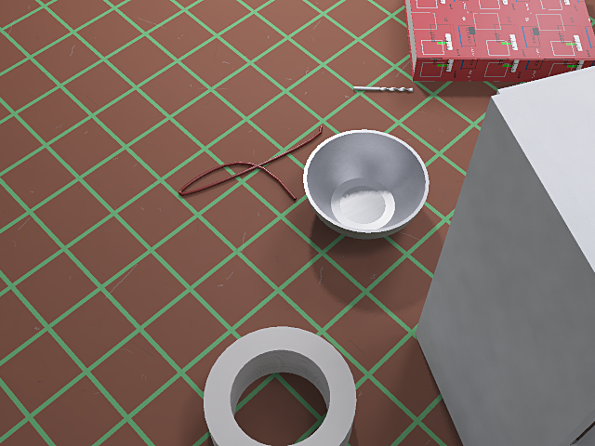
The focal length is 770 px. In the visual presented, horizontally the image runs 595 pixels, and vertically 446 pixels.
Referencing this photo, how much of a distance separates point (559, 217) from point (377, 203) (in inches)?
14.52

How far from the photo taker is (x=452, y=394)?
1.997 feet

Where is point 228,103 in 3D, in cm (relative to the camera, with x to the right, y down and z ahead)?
(-7.2, -12.4, 80.4)

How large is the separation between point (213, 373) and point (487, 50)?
44.5 centimetres

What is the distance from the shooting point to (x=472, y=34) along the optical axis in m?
0.812

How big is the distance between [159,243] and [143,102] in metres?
0.172

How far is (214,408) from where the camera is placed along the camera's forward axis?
583mm

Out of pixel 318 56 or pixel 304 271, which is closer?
pixel 304 271

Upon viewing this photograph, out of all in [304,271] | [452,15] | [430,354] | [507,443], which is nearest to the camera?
[507,443]

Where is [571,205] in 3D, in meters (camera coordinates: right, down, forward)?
(0.133, -0.008, 0.369)

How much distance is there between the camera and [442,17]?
82.6 centimetres

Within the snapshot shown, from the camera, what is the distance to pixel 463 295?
0.526 metres

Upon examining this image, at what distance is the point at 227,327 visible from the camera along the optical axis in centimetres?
67.0

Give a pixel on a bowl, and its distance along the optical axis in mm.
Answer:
(365, 183), 746 mm

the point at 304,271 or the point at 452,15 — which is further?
the point at 452,15

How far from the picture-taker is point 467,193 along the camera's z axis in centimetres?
47.2

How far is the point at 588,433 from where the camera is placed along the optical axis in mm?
436

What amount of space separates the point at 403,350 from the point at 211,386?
170 millimetres
